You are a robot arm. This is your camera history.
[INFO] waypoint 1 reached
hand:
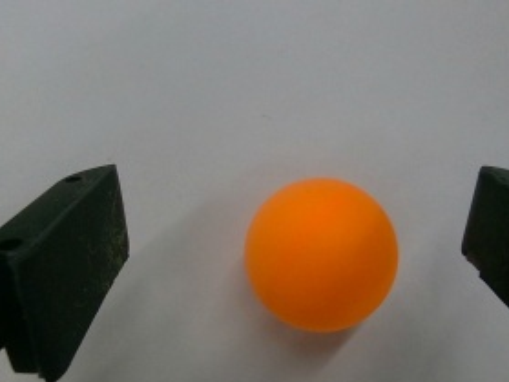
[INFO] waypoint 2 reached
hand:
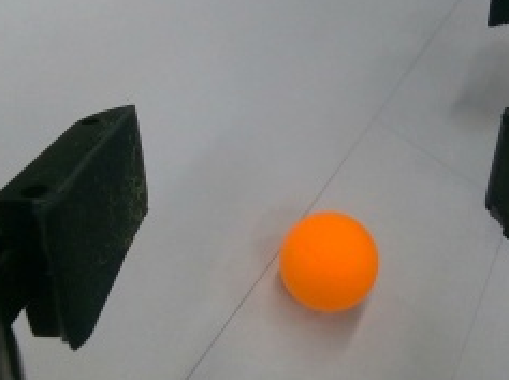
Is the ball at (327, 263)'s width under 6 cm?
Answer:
Yes.
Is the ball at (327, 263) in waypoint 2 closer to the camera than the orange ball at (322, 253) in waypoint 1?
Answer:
No.
